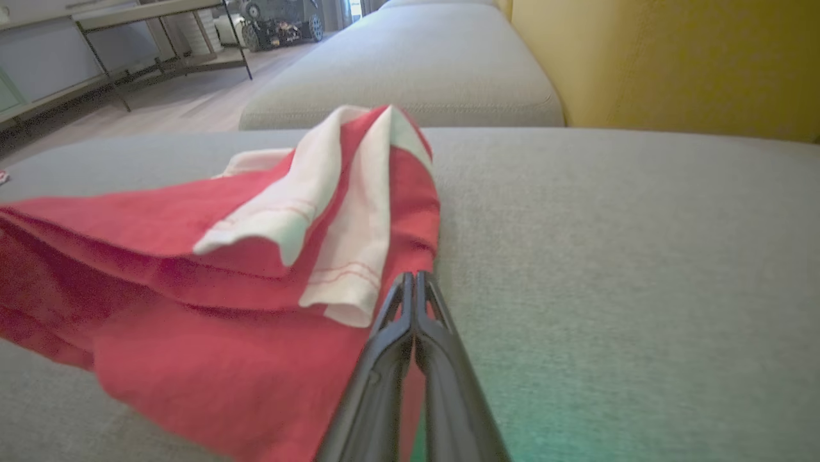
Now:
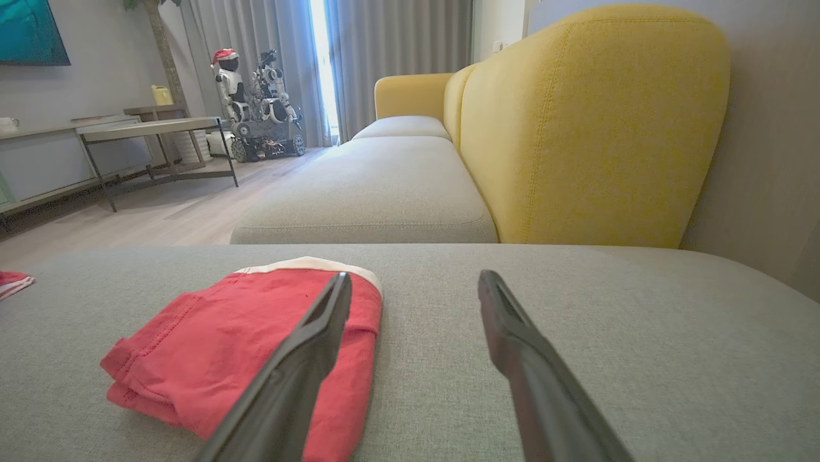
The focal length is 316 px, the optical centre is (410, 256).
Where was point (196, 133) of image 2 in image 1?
[202, 18]
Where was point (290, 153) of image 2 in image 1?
[307, 38]
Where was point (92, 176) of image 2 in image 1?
[99, 72]
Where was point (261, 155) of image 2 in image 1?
[275, 42]
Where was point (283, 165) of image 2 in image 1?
[300, 53]
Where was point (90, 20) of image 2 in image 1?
out of view
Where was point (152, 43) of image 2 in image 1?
out of view
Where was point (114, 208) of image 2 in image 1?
[128, 107]
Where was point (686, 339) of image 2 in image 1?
out of view
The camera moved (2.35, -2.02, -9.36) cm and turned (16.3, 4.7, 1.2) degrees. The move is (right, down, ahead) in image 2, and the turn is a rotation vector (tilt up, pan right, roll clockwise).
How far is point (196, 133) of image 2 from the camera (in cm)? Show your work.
In image 1: (202, 18)
Lens distortion: too large to triangulate
Estimated depth ~ 297.3 cm
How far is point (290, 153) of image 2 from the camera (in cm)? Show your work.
In image 1: (307, 38)
Lens distortion: small
With the camera's turn undone = (307, 38) rotated by (-16.3, -4.7, -1.2) degrees = (290, 150)
Disparity in y = 150 - 153 = -3 px, too small to triangulate
Estimated depth ~ 321.0 cm
